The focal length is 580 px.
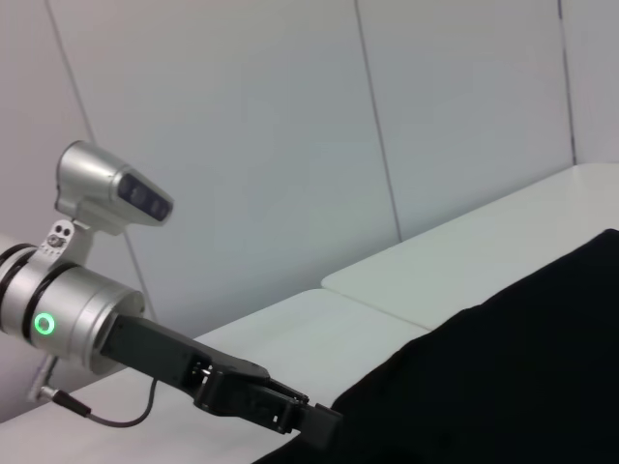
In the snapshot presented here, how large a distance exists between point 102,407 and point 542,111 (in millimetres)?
833

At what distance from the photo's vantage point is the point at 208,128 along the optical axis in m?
0.769

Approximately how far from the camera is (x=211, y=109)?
2.514 ft

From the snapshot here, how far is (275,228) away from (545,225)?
0.378 m

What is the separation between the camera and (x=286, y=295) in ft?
2.845

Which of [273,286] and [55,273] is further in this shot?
[273,286]

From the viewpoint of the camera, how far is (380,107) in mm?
878

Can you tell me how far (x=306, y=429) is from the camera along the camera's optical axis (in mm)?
400

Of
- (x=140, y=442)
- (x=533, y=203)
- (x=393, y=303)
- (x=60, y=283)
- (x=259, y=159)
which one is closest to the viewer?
(x=60, y=283)

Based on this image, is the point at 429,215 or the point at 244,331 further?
the point at 429,215

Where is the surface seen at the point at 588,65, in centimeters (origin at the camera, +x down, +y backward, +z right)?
(-28.2, -99.0, 45.7)

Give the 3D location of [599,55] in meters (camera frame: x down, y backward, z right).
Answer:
(-0.292, -0.969, 0.465)

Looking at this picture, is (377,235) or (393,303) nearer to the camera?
(393,303)

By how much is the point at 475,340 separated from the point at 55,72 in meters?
0.547

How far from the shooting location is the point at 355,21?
0.832m

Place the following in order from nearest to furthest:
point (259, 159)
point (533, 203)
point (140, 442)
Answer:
point (140, 442) → point (259, 159) → point (533, 203)

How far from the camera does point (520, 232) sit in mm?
821

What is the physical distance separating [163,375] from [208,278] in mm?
417

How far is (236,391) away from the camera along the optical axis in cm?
39.4

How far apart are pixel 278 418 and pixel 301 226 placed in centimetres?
47.6

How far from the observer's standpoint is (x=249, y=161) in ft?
2.633

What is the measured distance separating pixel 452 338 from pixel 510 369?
8.0 cm

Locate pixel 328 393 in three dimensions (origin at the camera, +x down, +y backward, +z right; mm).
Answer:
(149, -546, 12)
